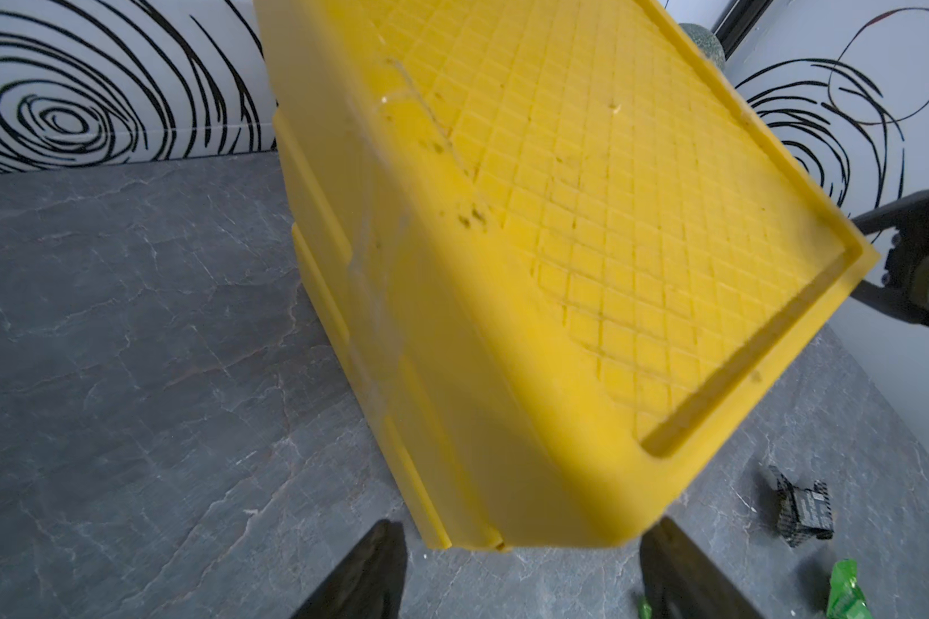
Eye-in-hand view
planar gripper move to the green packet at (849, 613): 28.8 cm to the right and 27.9 cm down.
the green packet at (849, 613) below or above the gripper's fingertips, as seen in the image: Below.
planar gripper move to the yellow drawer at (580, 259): 1.6 cm to the right and 5.5 cm up.
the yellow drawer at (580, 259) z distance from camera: 10.4 cm.
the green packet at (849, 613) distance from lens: 33.3 cm.
